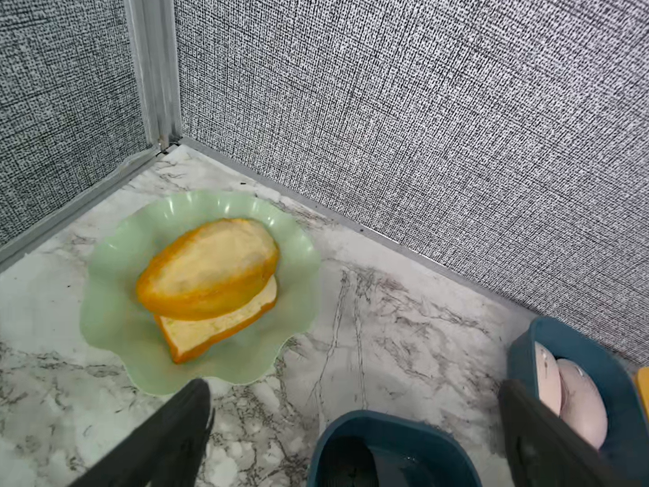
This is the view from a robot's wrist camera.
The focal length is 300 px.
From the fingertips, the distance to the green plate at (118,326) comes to 279 mm.
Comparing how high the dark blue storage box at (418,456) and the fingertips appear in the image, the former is lower.
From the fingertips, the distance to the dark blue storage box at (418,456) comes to 286 mm.
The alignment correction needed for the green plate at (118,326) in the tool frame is 209 mm to the left and 116 mm down.
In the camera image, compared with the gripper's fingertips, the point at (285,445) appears lower.
